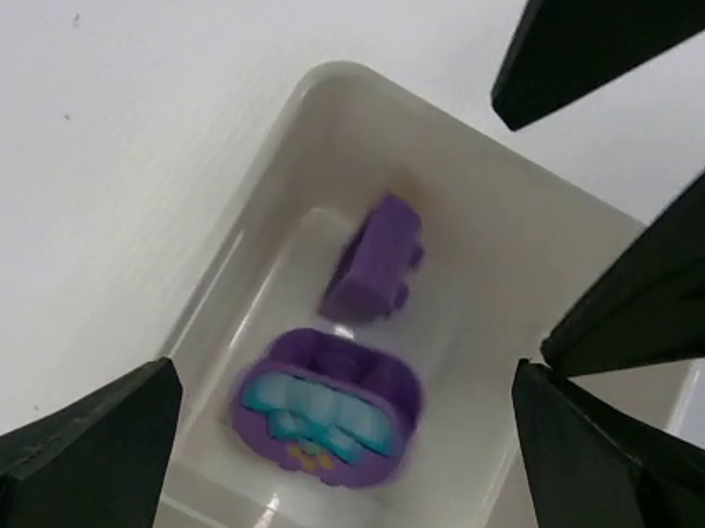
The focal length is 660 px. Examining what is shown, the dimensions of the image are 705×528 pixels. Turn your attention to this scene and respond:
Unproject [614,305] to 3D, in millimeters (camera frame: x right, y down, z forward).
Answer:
(44, 7, 110)

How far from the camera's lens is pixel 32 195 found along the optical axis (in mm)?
260

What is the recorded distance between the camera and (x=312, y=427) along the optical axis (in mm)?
209

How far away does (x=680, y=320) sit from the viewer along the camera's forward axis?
102 millimetres

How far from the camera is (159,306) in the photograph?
25.7 centimetres

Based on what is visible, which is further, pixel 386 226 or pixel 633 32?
pixel 386 226

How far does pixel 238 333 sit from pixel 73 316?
0.062m

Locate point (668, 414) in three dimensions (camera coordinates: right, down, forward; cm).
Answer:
(8.8, 4.2, 17.9)

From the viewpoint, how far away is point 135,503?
12.4 cm

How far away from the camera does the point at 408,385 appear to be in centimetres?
22.2

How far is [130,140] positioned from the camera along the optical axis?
269 millimetres

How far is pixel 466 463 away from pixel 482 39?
0.606 feet

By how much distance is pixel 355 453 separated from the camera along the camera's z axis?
0.209m

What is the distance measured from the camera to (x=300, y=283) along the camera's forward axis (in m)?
0.264

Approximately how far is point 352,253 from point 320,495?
0.094 metres

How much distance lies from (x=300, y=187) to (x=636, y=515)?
0.186m

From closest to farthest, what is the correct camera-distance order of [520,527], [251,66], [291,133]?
[291,133]
[520,527]
[251,66]

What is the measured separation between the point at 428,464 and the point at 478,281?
0.248ft

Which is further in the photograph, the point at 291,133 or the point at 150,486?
the point at 291,133

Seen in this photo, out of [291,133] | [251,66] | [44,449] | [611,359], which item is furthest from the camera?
[251,66]

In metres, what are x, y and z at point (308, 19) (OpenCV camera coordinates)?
(-0.019, -0.105, 0.289)

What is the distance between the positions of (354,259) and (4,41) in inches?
6.79
